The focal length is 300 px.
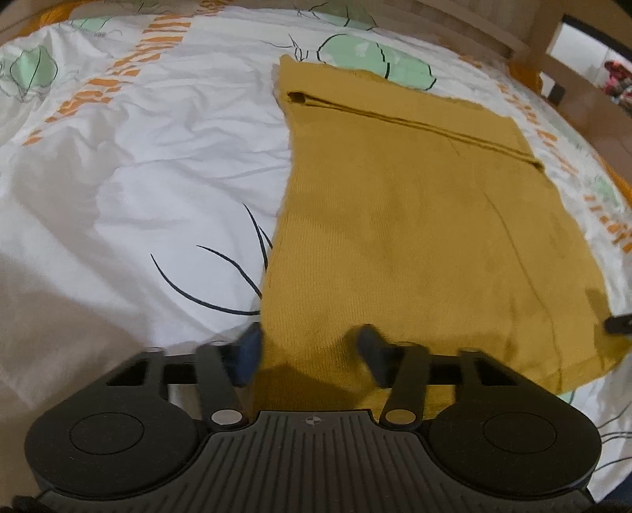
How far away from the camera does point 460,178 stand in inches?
9.91

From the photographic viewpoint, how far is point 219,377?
7.8 cm

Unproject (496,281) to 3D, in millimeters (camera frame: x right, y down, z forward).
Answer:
(130, 12, 179)

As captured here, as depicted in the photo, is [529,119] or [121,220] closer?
[121,220]

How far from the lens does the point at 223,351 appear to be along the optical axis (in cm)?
10.0

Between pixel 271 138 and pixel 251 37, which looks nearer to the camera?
pixel 271 138

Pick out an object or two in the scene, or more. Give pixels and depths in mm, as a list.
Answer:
- sheet (138,178): 171 mm
- cloth (415,237): 186 mm

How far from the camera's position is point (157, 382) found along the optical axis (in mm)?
71

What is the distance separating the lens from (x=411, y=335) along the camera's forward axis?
144mm

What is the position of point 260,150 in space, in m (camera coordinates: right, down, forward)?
(-0.042, -0.091, 0.221)

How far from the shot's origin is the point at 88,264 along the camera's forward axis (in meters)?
0.116

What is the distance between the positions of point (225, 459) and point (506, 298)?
0.646 ft

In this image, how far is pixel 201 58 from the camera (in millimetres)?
316

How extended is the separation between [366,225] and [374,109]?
0.191 metres

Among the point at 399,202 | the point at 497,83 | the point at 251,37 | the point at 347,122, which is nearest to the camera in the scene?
the point at 399,202

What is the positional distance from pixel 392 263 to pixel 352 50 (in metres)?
0.500

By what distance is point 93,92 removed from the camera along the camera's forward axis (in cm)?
24.5

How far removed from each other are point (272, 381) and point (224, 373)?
0.048 m
